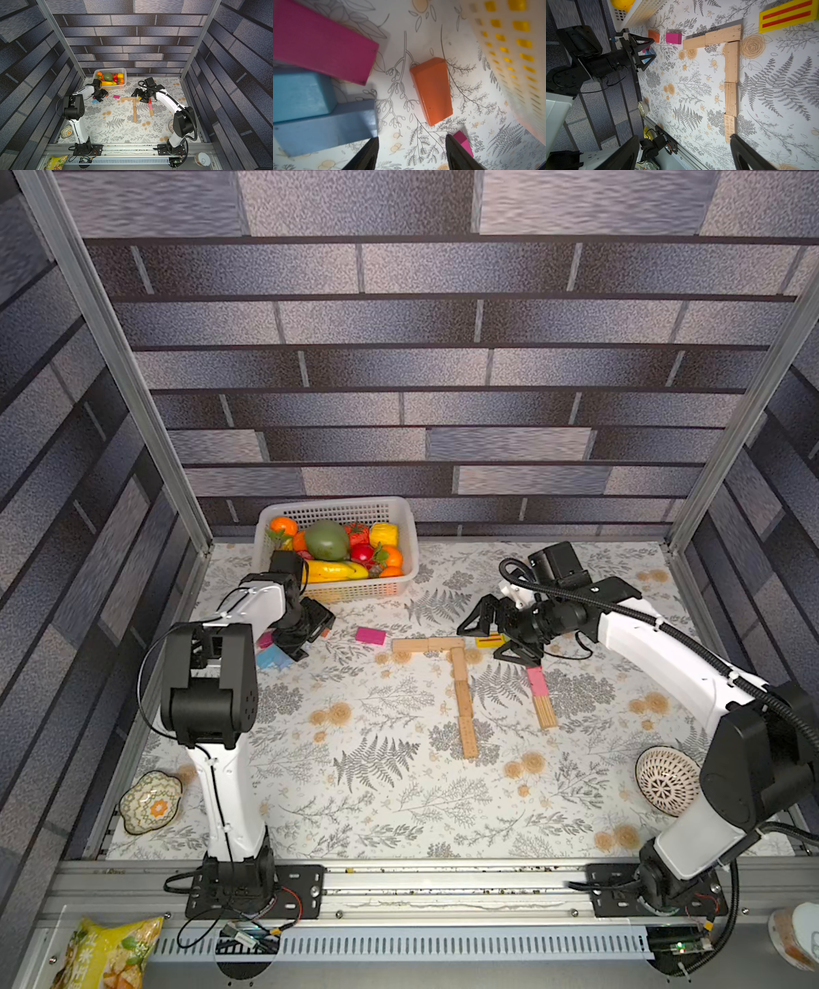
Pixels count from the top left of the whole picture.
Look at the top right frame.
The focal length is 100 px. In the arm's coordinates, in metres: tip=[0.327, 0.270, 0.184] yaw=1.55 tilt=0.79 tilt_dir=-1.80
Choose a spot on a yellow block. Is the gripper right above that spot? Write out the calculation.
Yellow block: at (785, 16)
Where the gripper would land: (739, 92)
Gap right in the picture ≈ 0.042 m
Gap up in the picture ≈ 0.125 m
Picture right, in the arm's axes = (cos(yaw), sin(yaw)) = (cos(1.55), sin(1.55)) = (0.021, 1.000)
Picture up, in the arm's axes = (-sin(yaw), cos(yaw)) = (-1.000, 0.021)
Move = gap right * picture right + gap up * picture up = 0.042 * (0.021, 1.000) + 0.125 * (-1.000, 0.021) = (-0.124, 0.045) m
Goal = tip + move = (0.327, 0.270) + (-0.124, 0.045) = (0.203, 0.315) m
Distance to move = sqrt((-0.124)^2 + 0.045^2) = 0.132 m
Lined up (within 0.02 m)? 0.132 >= 0.02, so no
